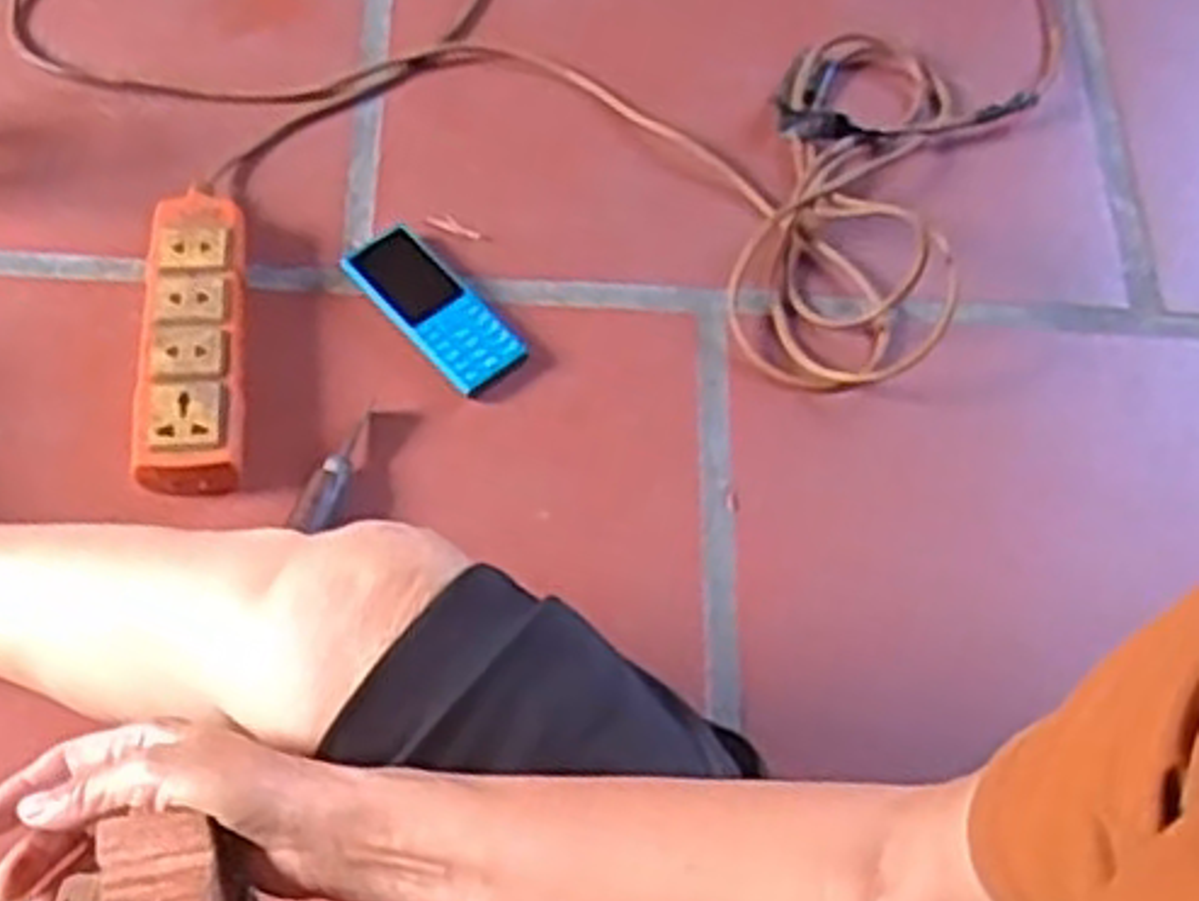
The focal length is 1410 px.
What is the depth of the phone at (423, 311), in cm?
88.4
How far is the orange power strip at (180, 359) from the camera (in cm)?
85.7
